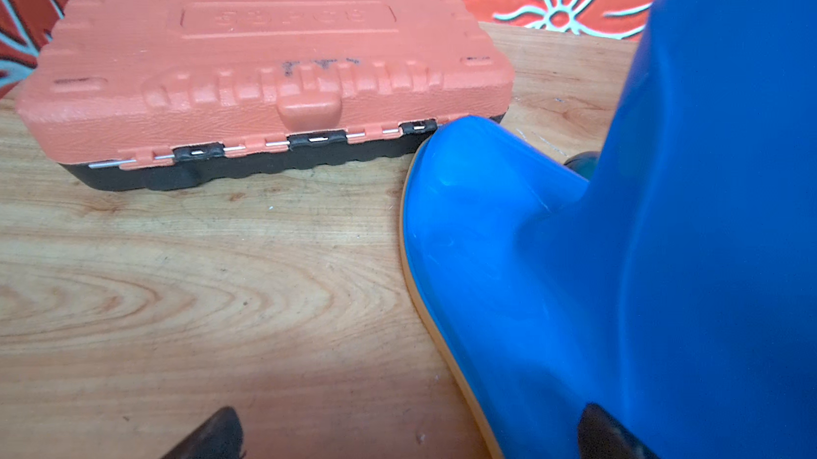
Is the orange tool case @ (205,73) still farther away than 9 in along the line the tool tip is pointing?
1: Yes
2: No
2: No
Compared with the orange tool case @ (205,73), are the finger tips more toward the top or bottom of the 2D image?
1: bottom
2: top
1: bottom
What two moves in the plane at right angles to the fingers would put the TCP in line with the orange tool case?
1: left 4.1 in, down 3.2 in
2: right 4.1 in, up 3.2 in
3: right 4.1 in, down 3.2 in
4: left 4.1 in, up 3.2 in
4: left 4.1 in, up 3.2 in
